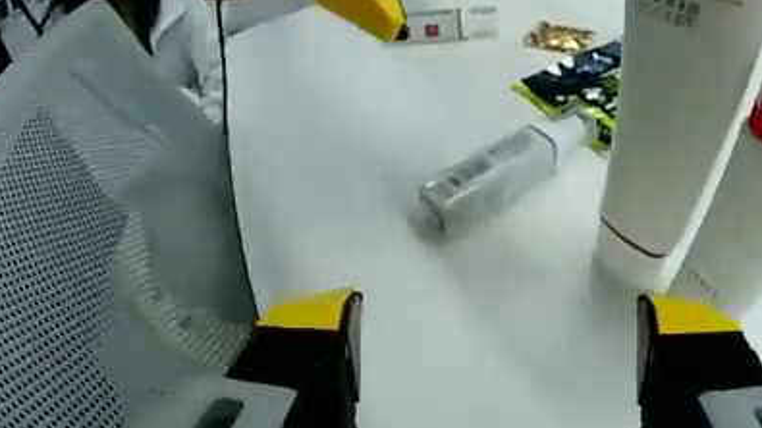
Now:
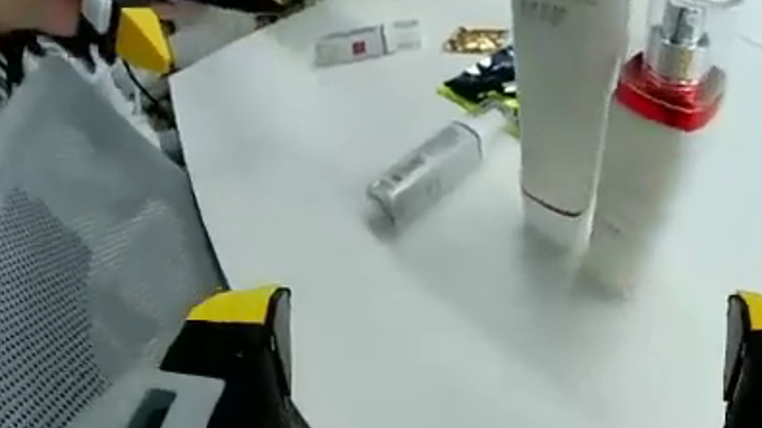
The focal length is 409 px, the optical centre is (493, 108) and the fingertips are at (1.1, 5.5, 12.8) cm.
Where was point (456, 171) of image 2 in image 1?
[523, 182]
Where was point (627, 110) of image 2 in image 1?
[758, 143]
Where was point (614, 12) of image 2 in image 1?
[757, 18]
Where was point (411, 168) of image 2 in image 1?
[474, 172]
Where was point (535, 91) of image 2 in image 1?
[642, 102]
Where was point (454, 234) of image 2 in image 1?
[511, 254]
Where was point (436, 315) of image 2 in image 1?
[476, 347]
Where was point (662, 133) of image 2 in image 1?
out of view
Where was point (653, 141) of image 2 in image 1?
out of view
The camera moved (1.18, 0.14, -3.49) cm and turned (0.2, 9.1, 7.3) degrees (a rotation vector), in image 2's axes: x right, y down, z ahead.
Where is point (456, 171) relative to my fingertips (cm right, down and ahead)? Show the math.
Match in image 1: (523, 182)
Lens distortion: too large to triangulate
Estimated depth ≈ 28.0 cm
Right of the camera = (x - centre x) * depth / focal length = (456 - 493) * 28.0 / 409 = -2.5 cm
Down from the camera = (y - centre y) * depth / focal length = (171 - 108) * 28.0 / 409 = 4.3 cm
Offset = (right, down, depth) - fingertips = (-2.5, 4.3, 28.0) - (1.1, 5.5, 12.8) = (-3.6, -1.2, 15.2) cm
Would closing now pinch that exact spot? no
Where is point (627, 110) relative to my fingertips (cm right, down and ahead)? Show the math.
Match in image 1: (758, 143)
Lens distortion: too large to triangulate
Estimated depth ≈ 14.5 cm
Right of the camera ≈ 4.9 cm
Down from the camera ≈ 0.1 cm
Offset = (right, down, depth) - fingertips = (4.9, 0.1, 14.5) - (1.1, 5.5, 12.8) = (3.8, -5.4, 1.7) cm
Would closing now pinch that exact spot? no
